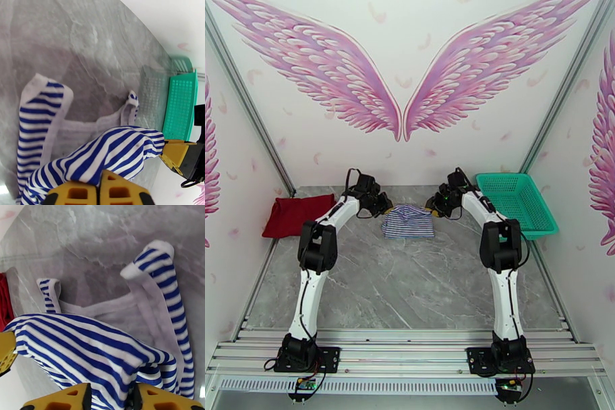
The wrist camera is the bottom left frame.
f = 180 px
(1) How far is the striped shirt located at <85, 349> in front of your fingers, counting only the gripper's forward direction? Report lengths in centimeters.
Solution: 2.7 cm
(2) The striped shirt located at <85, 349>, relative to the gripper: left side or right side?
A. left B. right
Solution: A
